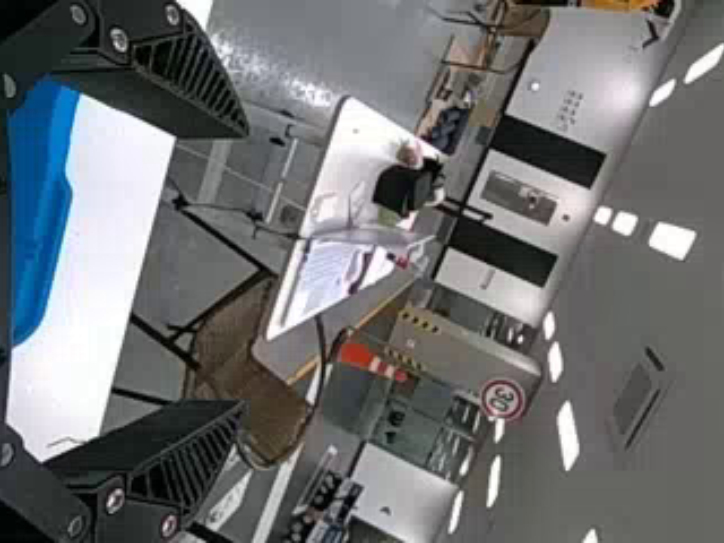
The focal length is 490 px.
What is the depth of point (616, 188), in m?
8.34
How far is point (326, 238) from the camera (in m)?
1.19
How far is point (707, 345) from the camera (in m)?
3.34
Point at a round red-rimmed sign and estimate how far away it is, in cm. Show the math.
Location: (501, 397)
Opposite edges: (503, 378), (503, 419)
Apparent span = 419 - 378 = 41 px
True span ~ 42.4 cm
Depth = focal length * true span / apparent span = 490 * 42.4 / 41 = 506.7 cm
